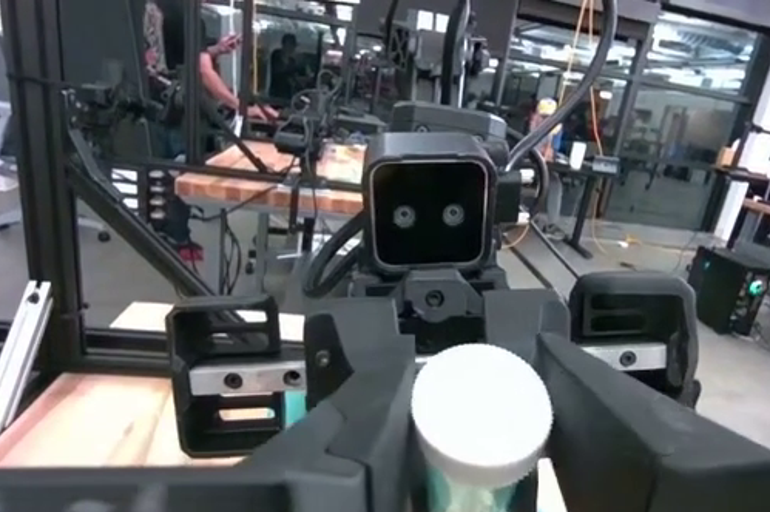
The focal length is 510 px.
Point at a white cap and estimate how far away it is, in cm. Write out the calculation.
Pixel: (482, 409)
Endpoints: (482, 344), (482, 486)
Apparent span = 486 - 344 = 142 px
Actual span ≈ 2.6 cm
Distance from the camera = focal length * actual span / apparent span = 510 * 2.6 / 142 = 9.3 cm
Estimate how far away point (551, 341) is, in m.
0.100
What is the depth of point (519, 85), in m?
4.716
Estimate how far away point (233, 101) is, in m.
2.291
